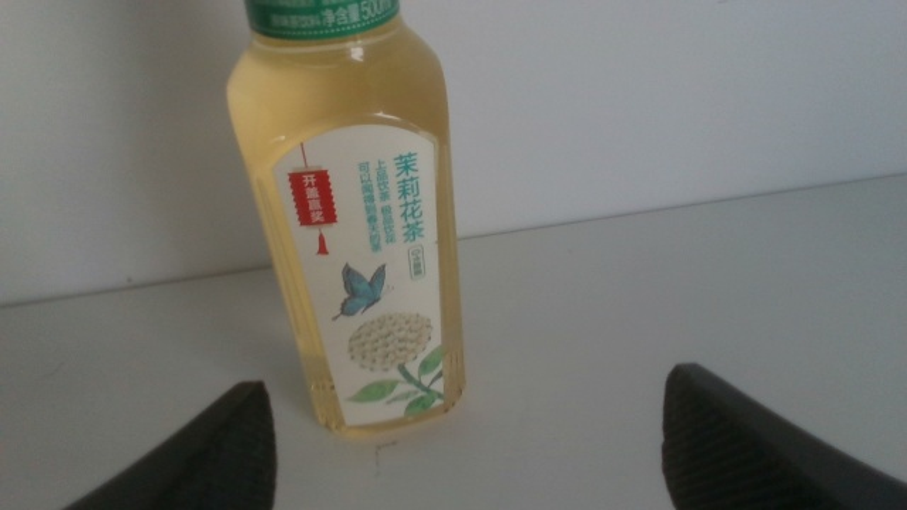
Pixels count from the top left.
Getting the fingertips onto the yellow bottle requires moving 3.3 cm to the left, 0.2 cm up and 9.4 cm forward.
